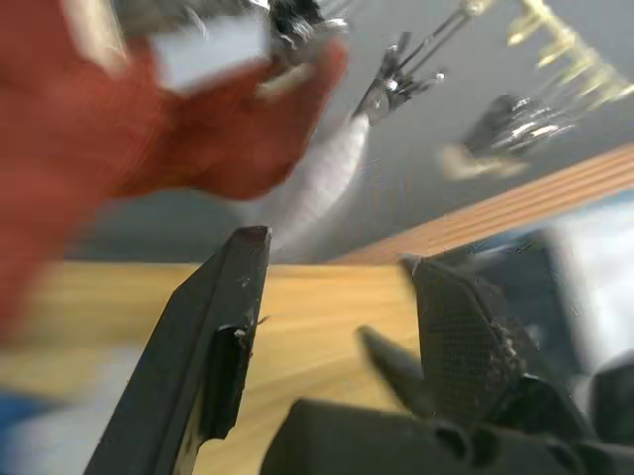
* **the surface at [255, 290] range from camera (centimeters):** 7
* **range the surface at [323, 368] to the surface at [433, 354] (centimeters):** 30
* **the surface at [253, 273] / the surface at [362, 444] distance (centimeters):** 4
* **depth of the surface at [199, 303] (centimeters):** 7
* **farther from camera (the surface at [253, 273] vs the surface at [362, 444]):** surface at [253, 273]
* **estimated depth of the surface at [433, 354] (centimeters):** 8
* **3D distance between the surface at [255, 290] and the surface at [17, 32] (centimeters):** 16
* **depth of the surface at [323, 368] (centimeters):** 37
